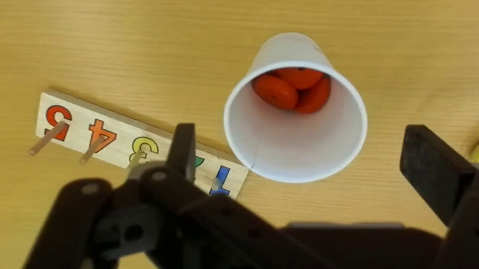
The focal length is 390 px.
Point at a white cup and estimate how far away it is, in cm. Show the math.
Position in the image: (294, 147)
Endpoints: (249, 69), (338, 171)
Span in pixels = √((338 - 249)² + (171 - 69)²) = 135 px
Physical span ≈ 9.1 cm
Depth = focal length · physical span / span in pixels = 390 · 9.1 / 135 = 26.3 cm
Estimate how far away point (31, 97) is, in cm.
39.2
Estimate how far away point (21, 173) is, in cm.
43.6
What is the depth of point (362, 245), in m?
0.09
